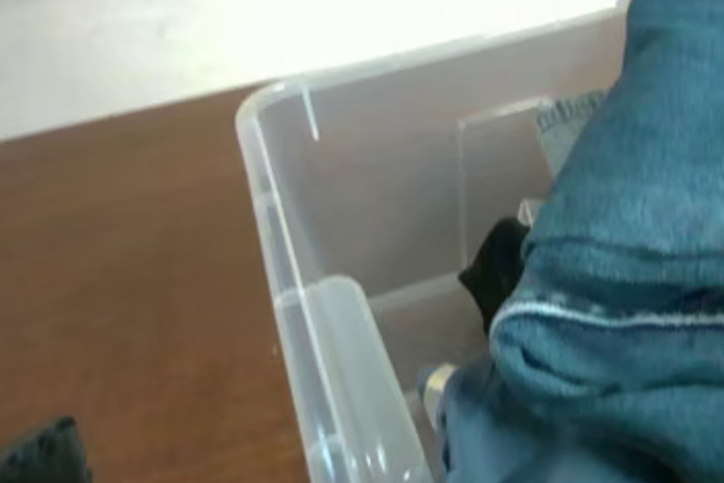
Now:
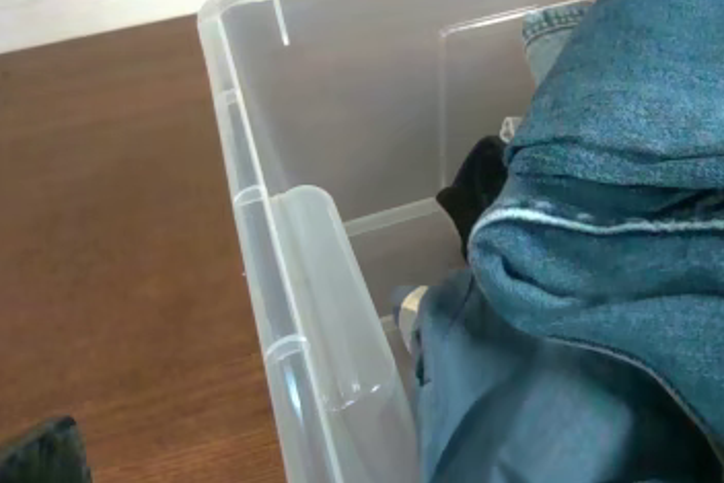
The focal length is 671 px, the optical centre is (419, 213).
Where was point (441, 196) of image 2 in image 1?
[463, 277]
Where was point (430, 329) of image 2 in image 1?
[455, 413]
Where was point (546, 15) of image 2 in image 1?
[558, 105]
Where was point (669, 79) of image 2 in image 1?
[672, 180]
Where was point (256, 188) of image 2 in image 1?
[294, 290]
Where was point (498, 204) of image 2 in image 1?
[517, 296]
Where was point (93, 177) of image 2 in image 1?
[130, 253]
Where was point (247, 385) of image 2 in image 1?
[280, 462]
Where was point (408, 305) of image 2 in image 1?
[433, 384]
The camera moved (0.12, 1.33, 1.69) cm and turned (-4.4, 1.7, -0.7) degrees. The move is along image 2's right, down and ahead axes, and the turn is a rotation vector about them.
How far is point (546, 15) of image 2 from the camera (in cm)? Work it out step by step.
In image 1: (558, 105)
Lens distortion: small
Corrected for the turn = (558, 105) rotated by (4.4, -1.7, 0.7) degrees = (541, 54)
Parallax in y = 54 - 15 = 39 px
Pixels from centre = 54 - 213 = -159 px
Depth = (focal length · move down - pixels from centre · move ahead) / parallax = (671 · 1.33 - (-159) · 1.69) / 39 = (892.43 - (-268.71)) / 39 = 1161.14 / 39 = 29.8 cm
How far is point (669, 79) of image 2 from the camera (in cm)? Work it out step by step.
In image 1: (672, 180)
Lens distortion: small
Corrected for the turn = (672, 180) rotated by (4.4, -1.7, 0.7) degrees = (652, 132)
Parallax in y = 132 - 79 = 53 px
Pixels from centre = 132 - 213 = -81 px
Depth = (focal length · move down - pixels from centre · move ahead) / parallax = (671 · 1.33 - (-81) · 1.69) / 53 = (892.43 - (-136.89)) / 53 = 1029.32 / 53 = 19.4 cm
